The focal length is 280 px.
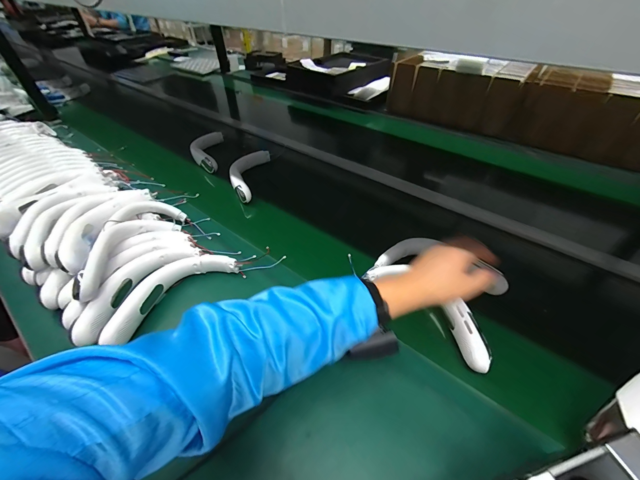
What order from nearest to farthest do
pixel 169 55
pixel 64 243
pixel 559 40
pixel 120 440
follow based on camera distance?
1. pixel 120 440
2. pixel 64 243
3. pixel 559 40
4. pixel 169 55

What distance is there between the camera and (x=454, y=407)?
374 mm

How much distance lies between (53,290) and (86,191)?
267 mm

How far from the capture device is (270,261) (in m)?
0.576

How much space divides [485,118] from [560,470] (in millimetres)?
1129

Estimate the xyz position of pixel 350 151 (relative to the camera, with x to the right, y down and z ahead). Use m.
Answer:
(0.188, -0.548, 1.713)

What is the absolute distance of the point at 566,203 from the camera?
41.49 inches

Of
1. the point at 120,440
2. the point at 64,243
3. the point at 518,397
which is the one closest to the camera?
the point at 120,440

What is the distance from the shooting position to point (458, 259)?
1.221 ft

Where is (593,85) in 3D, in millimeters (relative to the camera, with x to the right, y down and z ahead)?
(838, -474, 851)

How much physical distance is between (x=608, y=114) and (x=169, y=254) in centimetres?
124.4

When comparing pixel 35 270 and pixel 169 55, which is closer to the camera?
pixel 35 270

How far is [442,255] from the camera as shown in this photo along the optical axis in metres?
0.377

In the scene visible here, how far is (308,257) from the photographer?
1073 mm

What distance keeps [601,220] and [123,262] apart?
1.439m

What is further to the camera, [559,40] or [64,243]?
[559,40]

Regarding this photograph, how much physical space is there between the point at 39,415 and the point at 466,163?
146.7cm

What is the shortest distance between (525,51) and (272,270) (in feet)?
3.940

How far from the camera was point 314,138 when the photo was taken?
5.297 feet

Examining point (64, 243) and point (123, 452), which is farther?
point (64, 243)

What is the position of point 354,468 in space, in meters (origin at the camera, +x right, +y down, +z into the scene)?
(0.043, 0.282, 0.343)

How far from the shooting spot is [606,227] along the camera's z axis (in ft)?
3.171

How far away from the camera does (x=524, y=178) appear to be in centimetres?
113.7
